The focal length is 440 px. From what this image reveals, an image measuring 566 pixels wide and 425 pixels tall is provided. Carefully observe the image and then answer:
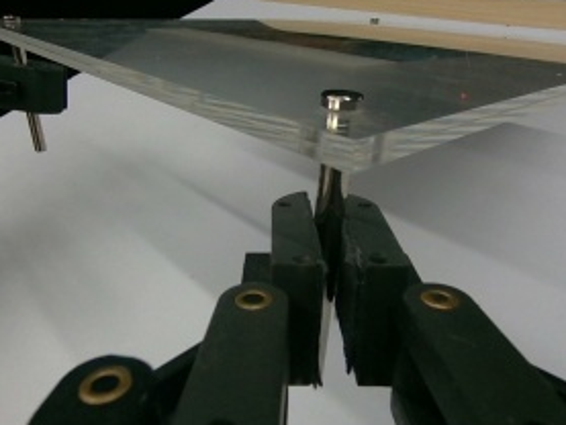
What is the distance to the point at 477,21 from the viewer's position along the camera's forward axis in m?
0.424

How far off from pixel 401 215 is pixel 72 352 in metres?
0.189

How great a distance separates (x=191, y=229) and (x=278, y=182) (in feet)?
0.212

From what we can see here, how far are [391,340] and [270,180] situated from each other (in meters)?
0.226

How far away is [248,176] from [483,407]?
0.265 m

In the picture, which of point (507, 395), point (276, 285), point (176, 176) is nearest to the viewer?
point (507, 395)

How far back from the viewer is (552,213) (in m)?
0.221

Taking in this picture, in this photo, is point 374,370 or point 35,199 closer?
point 374,370

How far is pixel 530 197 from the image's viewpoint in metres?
0.232

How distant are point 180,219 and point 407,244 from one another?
145mm

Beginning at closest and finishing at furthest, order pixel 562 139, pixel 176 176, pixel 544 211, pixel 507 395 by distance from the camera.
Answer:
1. pixel 507 395
2. pixel 544 211
3. pixel 562 139
4. pixel 176 176

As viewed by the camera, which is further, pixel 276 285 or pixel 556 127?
pixel 556 127

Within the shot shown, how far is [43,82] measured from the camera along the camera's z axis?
0.742ft

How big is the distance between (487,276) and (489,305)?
0.015m

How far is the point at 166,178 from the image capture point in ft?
1.085

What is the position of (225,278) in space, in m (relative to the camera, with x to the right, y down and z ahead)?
(-0.031, 0.036, 0.243)

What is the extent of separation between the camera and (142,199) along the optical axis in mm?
318

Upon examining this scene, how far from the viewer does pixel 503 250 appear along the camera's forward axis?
21.3 centimetres

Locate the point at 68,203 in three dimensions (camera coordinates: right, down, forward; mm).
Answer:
(-164, -7, 337)

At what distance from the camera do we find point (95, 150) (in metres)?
0.392

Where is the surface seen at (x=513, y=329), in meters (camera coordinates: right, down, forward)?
(0.096, 0.049, 0.185)

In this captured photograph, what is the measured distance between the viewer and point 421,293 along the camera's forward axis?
72mm

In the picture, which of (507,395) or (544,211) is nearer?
(507,395)
